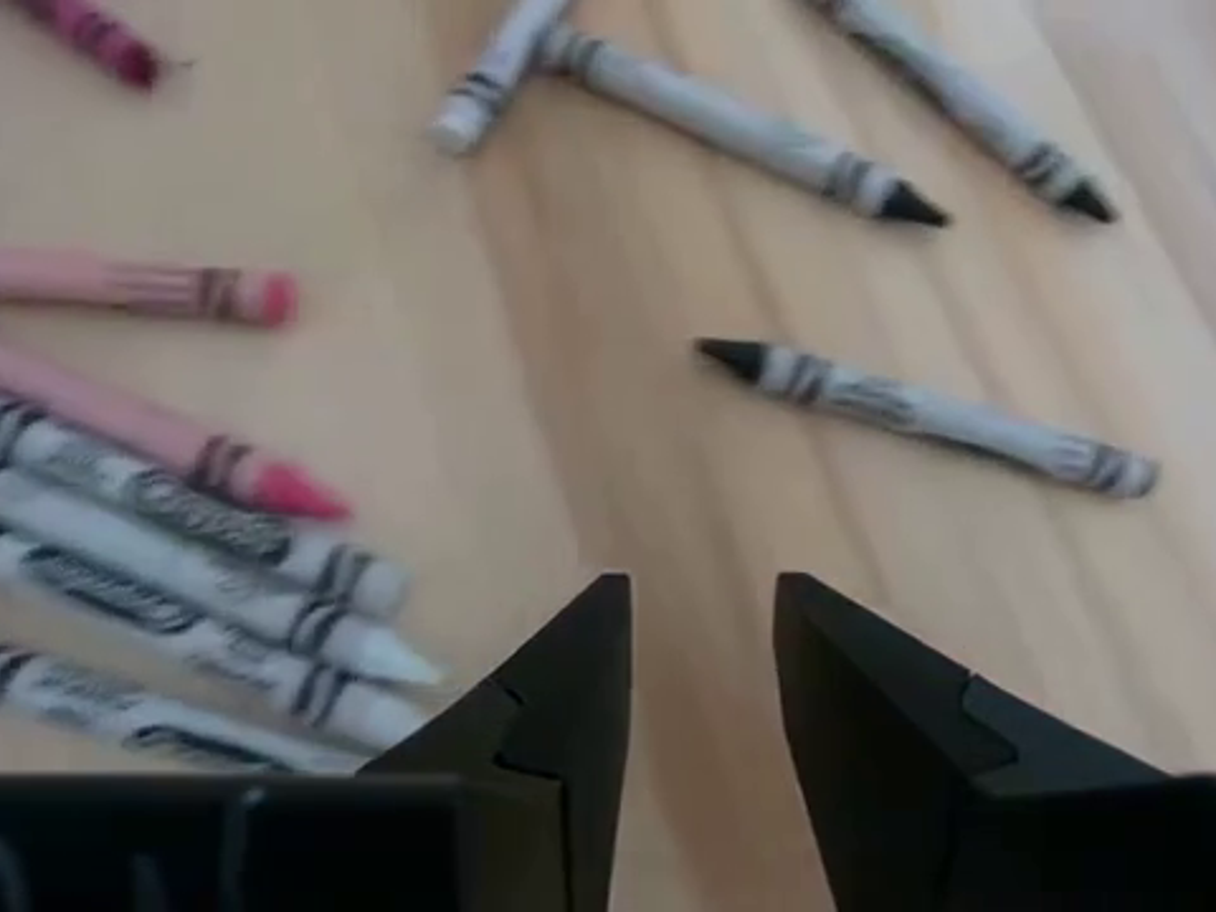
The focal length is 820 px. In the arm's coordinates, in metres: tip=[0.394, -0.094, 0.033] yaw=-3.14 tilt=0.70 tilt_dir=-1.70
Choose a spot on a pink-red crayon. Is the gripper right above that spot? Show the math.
Pink-red crayon: pixel (209, 457)
Where the gripper would land: (673, 633)
Gap right in the image ≈ -0.080 m
Gap up in the image ≈ 0.027 m
Image right, in the arm's axes = (cos(yaw), sin(yaw)) = (cos(-3.14), sin(-3.14)) = (-1.000, -0.002)
Image up, in the arm's axes = (-sin(yaw), cos(yaw)) = (0.002, -1.000)
Move = gap right × image right + gap up × image up = -0.080 × (-1.000, -0.002) + 0.027 × (0.002, -1.000) = (0.080, -0.027) m
Goal = tip + move = (0.394, -0.094) + (0.080, -0.027) = (0.474, -0.121) m
Length of the move = √(0.080² + (-0.027)²) = 0.084 m
Lined up (within 0.02 m)? 0.084 ≥ 0.02, so no
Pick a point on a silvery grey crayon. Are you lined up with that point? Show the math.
Silvery grey crayon: pixel (799, 378)
Where the gripper would land: (673, 633)
Gap right in the image ≈ 0.022 m
Gap up in the image ≈ 0.047 m
Image right, in the arm's axes = (cos(yaw), sin(yaw)) = (cos(-3.14), sin(-3.14)) = (-1.000, -0.002)
Image up, in the arm's axes = (-sin(yaw), cos(yaw)) = (0.002, -1.000)
Move = gap right × image right + gap up × image up = 0.022 × (-1.000, -0.002) + 0.047 × (0.002, -1.000) = (-0.022, -0.047) m
Goal = tip + move = (0.394, -0.094) + (-0.022, -0.047) = (0.372, -0.141) m
Length of the move = √((-0.022)² + (-0.047)²) = 0.052 m
Lined up (within 0.02 m)? 0.052 ≥ 0.02, so no
